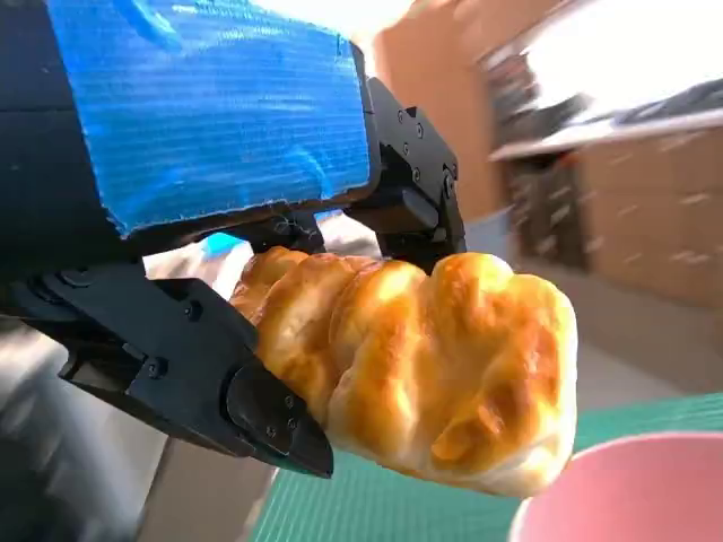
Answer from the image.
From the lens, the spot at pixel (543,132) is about 291 cm away.
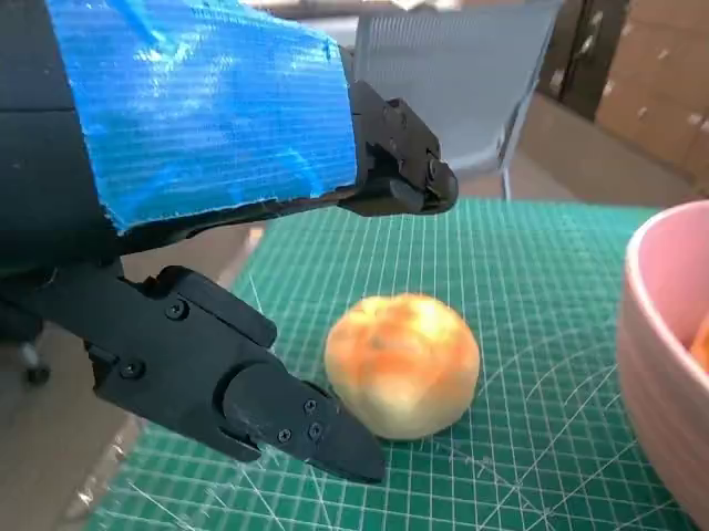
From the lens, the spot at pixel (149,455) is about 20 cm away.
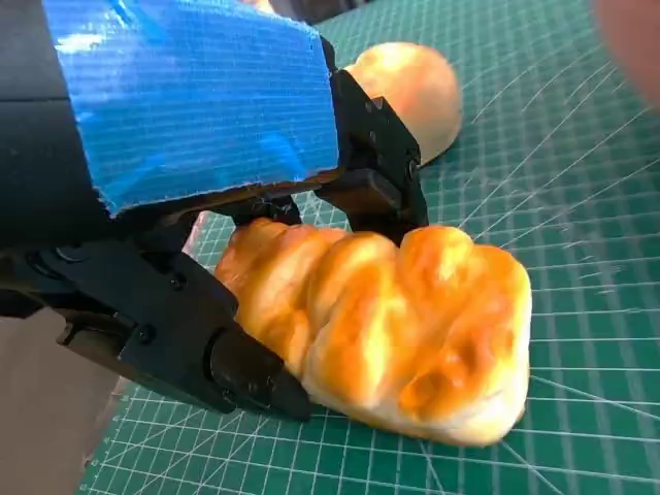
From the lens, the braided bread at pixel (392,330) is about 11 cm away.
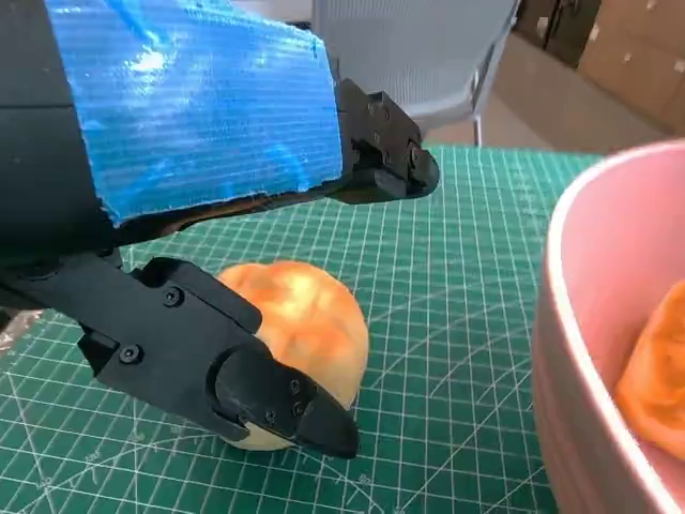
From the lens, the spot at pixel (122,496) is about 15 cm away.
